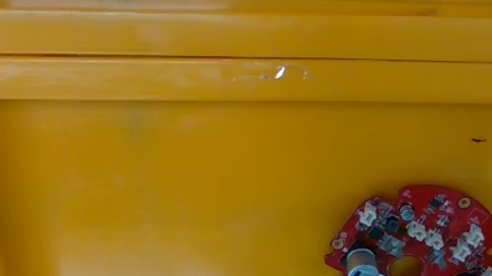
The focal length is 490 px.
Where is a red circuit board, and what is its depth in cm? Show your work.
Pixel: (382, 226)
Edges: (331, 252), (488, 252)
Apparent span = 488 − 331 = 157 px
Physical span ≈ 8.5 cm
Distance = focal length × physical span / apparent span = 490 × 8.5 / 157 = 26.5 cm
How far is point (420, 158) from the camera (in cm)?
25.7
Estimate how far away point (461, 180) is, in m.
0.263
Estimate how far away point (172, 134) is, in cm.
24.4
